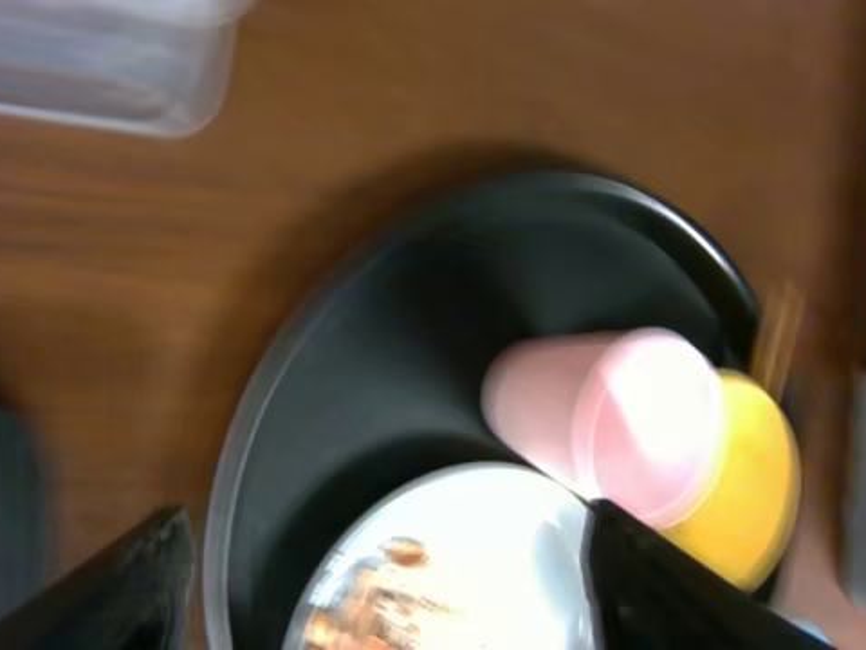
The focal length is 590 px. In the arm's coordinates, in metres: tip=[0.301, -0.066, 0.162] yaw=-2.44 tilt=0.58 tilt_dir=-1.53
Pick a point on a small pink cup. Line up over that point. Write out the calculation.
Small pink cup: pixel (634, 399)
Going straight down, the gripper lands at: (246, 403)
Error right in the image: about 0.167 m
Error up in the image: about 0.000 m
Image right, in the arm's axes = (cos(yaw), sin(yaw)) = (cos(-2.44), sin(-2.44)) = (-0.764, -0.645)
Image up, in the arm's axes = (-sin(yaw), cos(yaw)) = (0.645, -0.764)
Move = error right * image right + error up * image up = 0.167 * (-0.764, -0.645) + 0.000 * (0.645, -0.764) = (-0.128, -0.108) m
New position = tip + move = (0.301, -0.066) + (-0.128, -0.108) = (0.173, -0.174) m
Length of the move = sqrt((-0.128)^2 + (-0.108)^2) = 0.167 m
Lined up before the move (within 0.02 m)? 0.167 >= 0.02, so no
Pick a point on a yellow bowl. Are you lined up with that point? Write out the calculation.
Yellow bowl: pixel (738, 526)
Going straight down, the gripper lands at: (246, 403)
Error right in the image: about 0.269 m
Error up in the image: about -0.078 m
Image right, in the arm's axes = (cos(yaw), sin(yaw)) = (cos(-2.44), sin(-2.44)) = (-0.764, -0.645)
Image up, in the arm's axes = (-sin(yaw), cos(yaw)) = (0.645, -0.764)
Move = error right * image right + error up * image up = 0.269 * (-0.764, -0.645) + (-0.078) * (0.645, -0.764) = (-0.256, -0.114) m
New position = tip + move = (0.301, -0.066) + (-0.256, -0.114) = (0.045, -0.180) m
Length of the move = sqrt((-0.256)^2 + (-0.114)^2) = 0.280 m
Lined up (within 0.02 m)? 0.280 >= 0.02, so no
